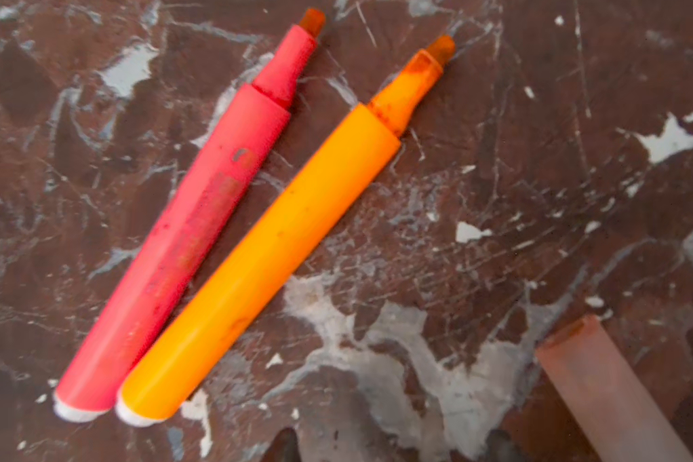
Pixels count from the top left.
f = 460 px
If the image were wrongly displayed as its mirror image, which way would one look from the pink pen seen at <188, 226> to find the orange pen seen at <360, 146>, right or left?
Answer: Left.
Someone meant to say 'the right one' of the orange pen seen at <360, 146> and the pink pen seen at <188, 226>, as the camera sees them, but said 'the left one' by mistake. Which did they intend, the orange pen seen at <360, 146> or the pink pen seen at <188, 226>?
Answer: The orange pen.
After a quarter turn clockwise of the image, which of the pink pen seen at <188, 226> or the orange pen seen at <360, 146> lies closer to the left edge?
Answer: The pink pen.
